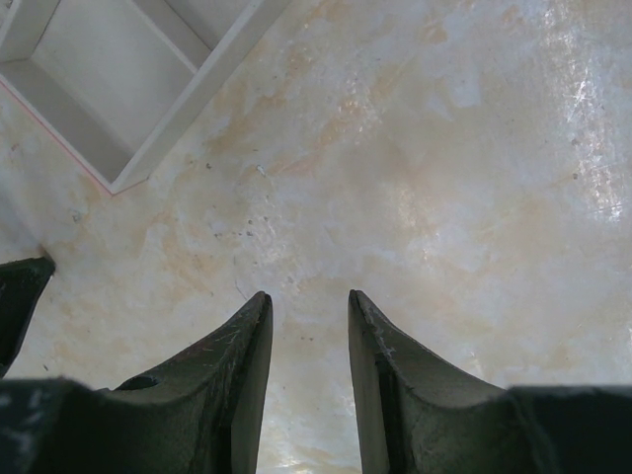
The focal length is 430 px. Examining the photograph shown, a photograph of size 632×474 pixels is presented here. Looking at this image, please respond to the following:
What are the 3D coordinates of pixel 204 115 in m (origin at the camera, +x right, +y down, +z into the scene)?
(-0.057, -0.062, 0.219)

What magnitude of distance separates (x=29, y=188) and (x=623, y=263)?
0.341m

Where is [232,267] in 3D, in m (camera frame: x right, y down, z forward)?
(-0.050, 0.018, 0.257)

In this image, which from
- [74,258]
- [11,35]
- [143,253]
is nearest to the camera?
[11,35]

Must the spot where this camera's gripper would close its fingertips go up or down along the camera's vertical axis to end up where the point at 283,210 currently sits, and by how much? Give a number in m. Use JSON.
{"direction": "up", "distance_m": 0.035}

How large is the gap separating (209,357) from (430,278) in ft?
0.516

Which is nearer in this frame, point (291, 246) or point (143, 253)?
point (291, 246)

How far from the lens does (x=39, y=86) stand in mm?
221

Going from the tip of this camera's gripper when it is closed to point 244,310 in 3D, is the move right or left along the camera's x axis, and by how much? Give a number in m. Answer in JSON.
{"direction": "left", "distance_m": 0.018}

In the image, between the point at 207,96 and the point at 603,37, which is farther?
the point at 207,96

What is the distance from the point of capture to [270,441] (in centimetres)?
31.9

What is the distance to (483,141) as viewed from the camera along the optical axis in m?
0.185

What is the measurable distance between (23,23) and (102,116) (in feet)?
0.173

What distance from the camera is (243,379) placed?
0.088m

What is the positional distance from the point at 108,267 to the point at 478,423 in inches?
11.51

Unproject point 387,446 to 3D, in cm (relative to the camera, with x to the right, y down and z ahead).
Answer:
(1.2, 3.4, 6.9)

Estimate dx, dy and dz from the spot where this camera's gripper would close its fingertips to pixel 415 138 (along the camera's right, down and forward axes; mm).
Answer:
(47, -66, 45)

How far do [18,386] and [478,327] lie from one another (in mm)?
224

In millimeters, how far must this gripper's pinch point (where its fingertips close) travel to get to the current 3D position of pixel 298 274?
96

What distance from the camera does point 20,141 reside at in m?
0.263

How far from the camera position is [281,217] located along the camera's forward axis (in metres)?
0.232

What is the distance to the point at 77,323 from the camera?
1.064ft

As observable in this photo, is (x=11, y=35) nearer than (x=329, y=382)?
Yes

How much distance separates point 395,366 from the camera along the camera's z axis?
0.082 m

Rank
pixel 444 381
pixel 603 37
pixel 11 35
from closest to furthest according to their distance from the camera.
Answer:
1. pixel 444 381
2. pixel 603 37
3. pixel 11 35

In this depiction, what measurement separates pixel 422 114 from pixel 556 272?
3.89 inches

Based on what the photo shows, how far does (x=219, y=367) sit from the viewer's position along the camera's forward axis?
82mm
